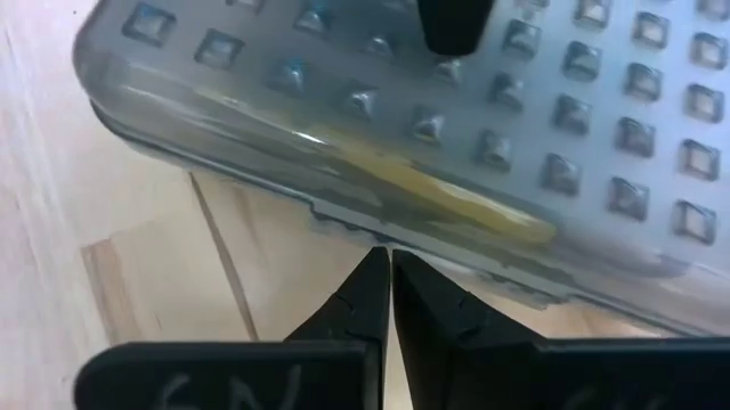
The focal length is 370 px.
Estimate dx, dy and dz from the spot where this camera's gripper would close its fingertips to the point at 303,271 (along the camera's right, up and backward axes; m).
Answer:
(-0.032, -0.006, -0.025)

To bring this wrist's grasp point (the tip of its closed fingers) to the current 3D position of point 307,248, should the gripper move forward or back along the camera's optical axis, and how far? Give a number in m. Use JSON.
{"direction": "forward", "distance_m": 0.028}

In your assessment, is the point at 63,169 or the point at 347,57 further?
the point at 63,169

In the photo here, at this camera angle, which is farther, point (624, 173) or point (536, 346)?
point (624, 173)

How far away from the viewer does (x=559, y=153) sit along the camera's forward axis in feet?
0.33

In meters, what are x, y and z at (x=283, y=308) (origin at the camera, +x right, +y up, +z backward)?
(-0.028, -0.036, -0.130)

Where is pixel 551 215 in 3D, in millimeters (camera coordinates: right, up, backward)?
(50, -3, -98)

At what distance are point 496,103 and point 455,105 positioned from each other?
0.48 inches

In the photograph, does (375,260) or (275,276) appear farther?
(275,276)

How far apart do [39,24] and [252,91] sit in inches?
4.55

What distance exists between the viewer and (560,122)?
104 mm

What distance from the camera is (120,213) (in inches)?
5.13

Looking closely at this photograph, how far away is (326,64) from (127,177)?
88 millimetres

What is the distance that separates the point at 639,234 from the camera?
9.9 cm

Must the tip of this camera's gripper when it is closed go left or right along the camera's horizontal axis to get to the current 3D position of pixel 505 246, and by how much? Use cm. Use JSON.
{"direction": "right", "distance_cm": 2.9}

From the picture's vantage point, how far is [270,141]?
0.10 m

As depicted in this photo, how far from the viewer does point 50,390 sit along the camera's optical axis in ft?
0.38

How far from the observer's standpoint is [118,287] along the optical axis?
0.411ft

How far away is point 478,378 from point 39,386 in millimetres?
139

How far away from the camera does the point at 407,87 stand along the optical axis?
0.10 meters

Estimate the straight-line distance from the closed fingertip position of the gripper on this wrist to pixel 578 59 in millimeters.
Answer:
82

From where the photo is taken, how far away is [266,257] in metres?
0.13

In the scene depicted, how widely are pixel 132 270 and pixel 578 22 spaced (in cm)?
16.7

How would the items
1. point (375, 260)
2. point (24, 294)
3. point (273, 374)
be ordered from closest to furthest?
point (273, 374), point (375, 260), point (24, 294)

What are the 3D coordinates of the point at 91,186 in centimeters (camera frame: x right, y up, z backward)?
(-9.7, 0.7, -13.1)

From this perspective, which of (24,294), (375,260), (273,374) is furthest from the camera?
(24,294)

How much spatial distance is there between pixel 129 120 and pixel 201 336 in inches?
2.88
